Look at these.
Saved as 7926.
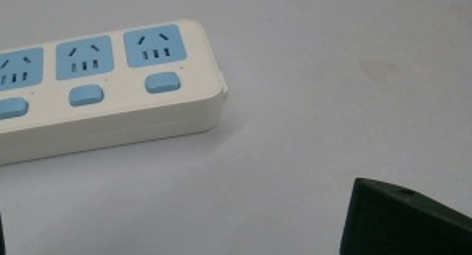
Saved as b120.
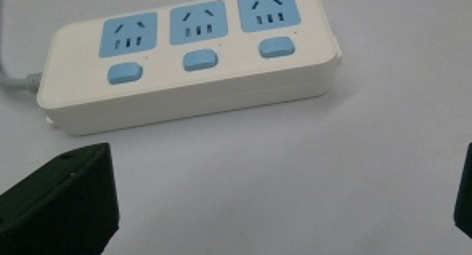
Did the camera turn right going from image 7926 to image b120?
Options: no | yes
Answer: no
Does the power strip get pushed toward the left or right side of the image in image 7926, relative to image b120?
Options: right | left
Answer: left
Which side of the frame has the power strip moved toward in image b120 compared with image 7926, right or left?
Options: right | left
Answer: right
